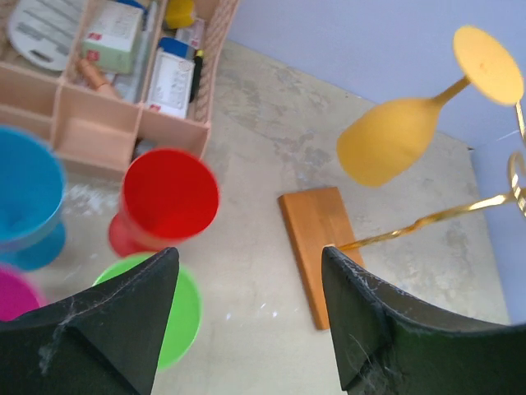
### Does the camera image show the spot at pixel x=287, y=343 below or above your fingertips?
The spot at pixel x=287, y=343 appears below the fingertips in the camera image.

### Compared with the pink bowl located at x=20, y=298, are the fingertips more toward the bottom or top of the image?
The fingertips are nearer the top of the image than the pink bowl located at x=20, y=298.

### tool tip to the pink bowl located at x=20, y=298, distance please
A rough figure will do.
Around 17 cm to the pink bowl located at x=20, y=298.

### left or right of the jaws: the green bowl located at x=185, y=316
Left.

